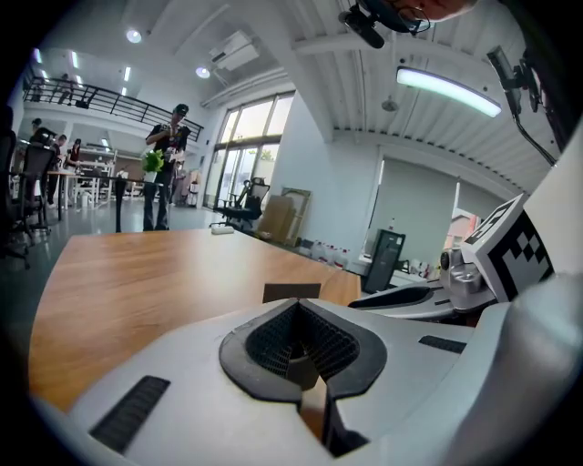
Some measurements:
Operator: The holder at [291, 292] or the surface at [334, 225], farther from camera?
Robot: the surface at [334, 225]
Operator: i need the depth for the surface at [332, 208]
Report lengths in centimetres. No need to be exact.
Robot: 259 centimetres
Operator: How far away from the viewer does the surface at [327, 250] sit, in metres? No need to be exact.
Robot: 2.54 metres
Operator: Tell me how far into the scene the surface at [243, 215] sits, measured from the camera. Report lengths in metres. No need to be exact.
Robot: 2.23 metres
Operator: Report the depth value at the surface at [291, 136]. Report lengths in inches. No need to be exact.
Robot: 112 inches
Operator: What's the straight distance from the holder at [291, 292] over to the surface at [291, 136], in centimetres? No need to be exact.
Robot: 353 centimetres
